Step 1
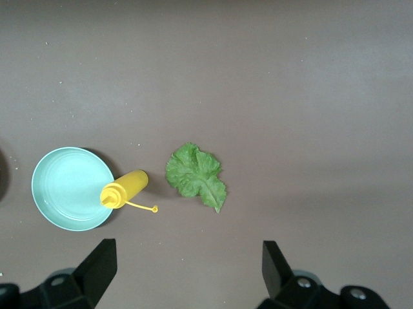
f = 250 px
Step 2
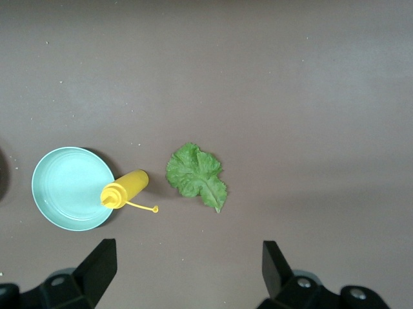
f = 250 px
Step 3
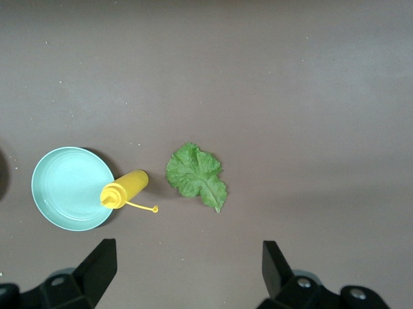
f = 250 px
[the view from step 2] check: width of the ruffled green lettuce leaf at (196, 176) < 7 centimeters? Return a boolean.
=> false
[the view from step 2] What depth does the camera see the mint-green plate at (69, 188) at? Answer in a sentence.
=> It's roughly 58.3 centimeters from the lens.
